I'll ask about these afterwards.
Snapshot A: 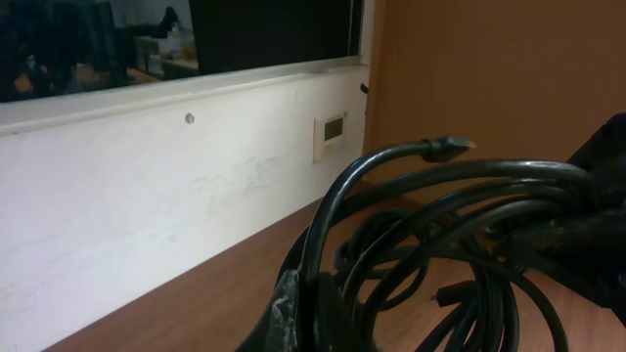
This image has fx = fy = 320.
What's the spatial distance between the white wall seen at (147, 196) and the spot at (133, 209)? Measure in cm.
about 3.2 cm

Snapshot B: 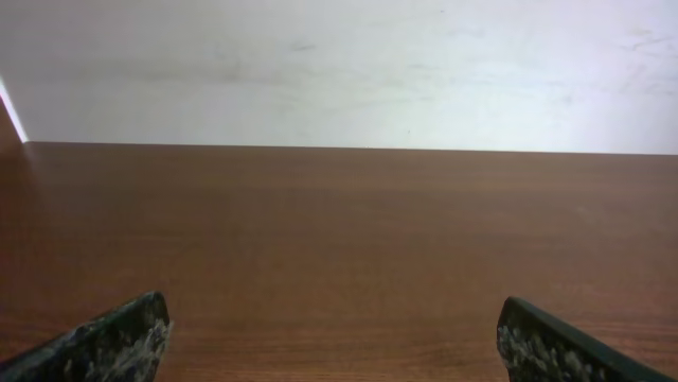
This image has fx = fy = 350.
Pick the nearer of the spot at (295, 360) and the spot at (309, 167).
the spot at (295, 360)

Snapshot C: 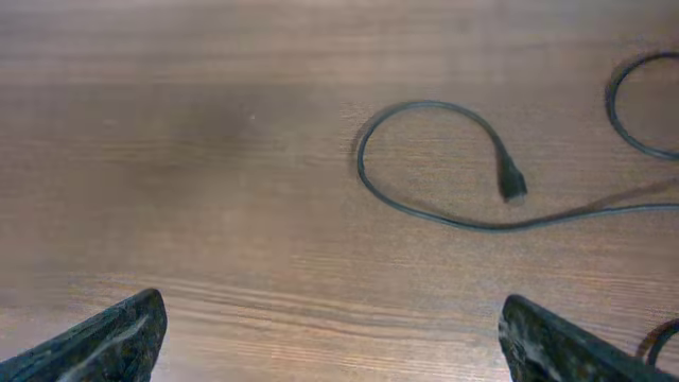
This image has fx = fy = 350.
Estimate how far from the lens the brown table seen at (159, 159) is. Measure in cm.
about 40.2 cm

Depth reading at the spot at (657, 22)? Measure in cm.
about 38.7 cm

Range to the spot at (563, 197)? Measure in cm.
about 34.3 cm

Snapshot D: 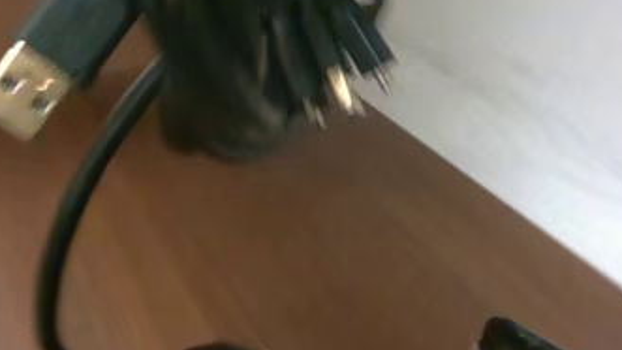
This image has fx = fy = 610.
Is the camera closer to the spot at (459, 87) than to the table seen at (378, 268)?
no

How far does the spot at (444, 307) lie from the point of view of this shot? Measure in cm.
about 64.9 cm

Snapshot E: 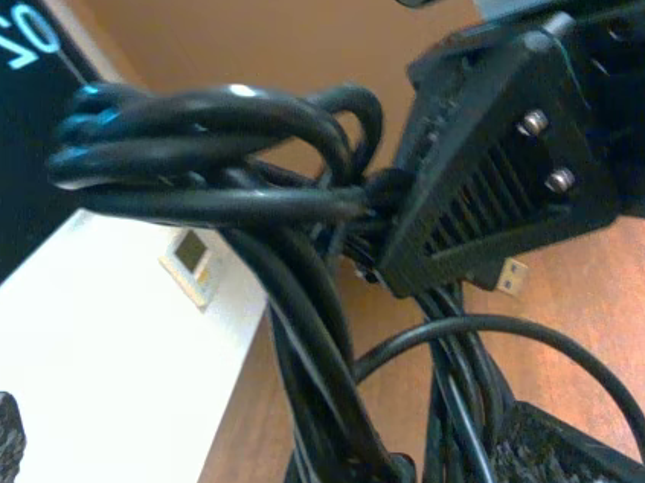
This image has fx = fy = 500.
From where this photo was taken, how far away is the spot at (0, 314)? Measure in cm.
about 55.8 cm

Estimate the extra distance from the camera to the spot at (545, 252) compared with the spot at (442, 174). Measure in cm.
about 58.9 cm

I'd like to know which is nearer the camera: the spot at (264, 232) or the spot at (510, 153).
the spot at (264, 232)

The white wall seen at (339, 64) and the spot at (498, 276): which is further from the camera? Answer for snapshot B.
the white wall seen at (339, 64)

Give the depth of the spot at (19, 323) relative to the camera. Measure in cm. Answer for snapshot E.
about 56.4 cm

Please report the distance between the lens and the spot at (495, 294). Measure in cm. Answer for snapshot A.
about 14.7 cm

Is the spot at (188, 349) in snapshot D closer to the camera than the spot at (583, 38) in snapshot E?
no

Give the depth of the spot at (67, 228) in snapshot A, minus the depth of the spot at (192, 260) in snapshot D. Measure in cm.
-16.0 cm

